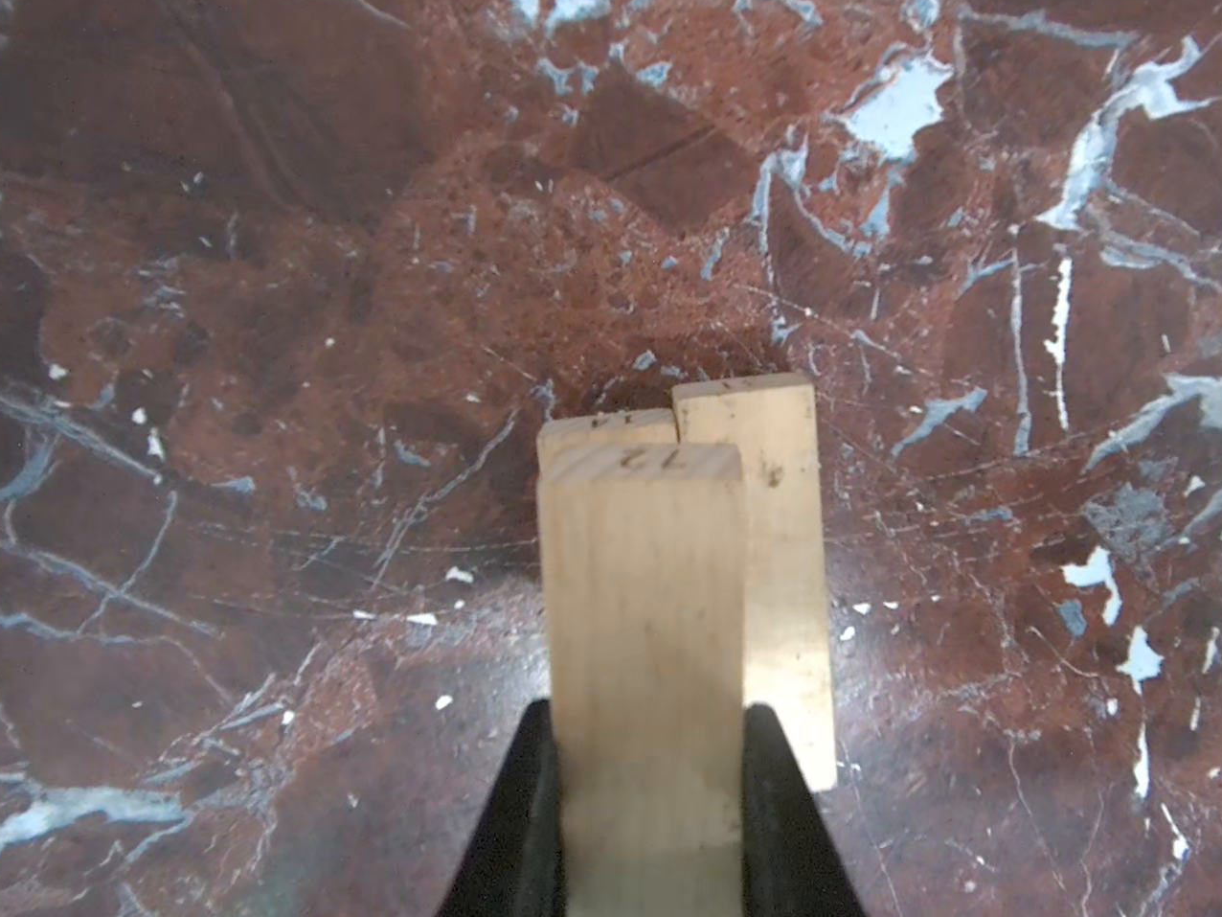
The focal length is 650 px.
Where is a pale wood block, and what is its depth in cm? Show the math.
Location: (641, 510)
Opposite edges: (552, 699), (740, 699)
Size in the image = 740 − 552 = 188 px
True size ≈ 2.4 cm
Distance = focal length × true size ÷ size in the image = 650 × 2.4 ÷ 188 = 8.3 cm
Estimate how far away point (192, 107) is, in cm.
11.4
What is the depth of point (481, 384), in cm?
12.4
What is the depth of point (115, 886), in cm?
13.2
